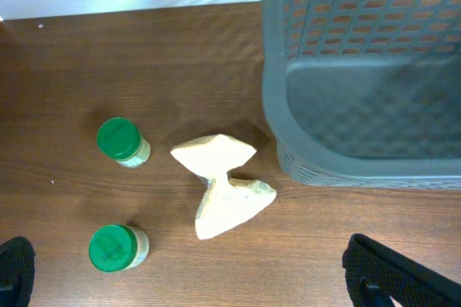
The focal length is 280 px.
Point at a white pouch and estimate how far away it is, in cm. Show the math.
Pixel: (210, 154)
Edges: (210, 136), (240, 224)
Span in the image = √((240 − 210)² + (224 − 136)²) = 93 px
Actual span ≈ 14.6 cm
Distance = focal length × actual span / span in the image = 280 × 14.6 / 93 = 44.0 cm
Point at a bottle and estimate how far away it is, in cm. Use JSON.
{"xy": [123, 144], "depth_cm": 43.9}
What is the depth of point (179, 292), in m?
0.443
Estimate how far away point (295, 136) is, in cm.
20.8
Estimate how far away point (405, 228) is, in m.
0.430
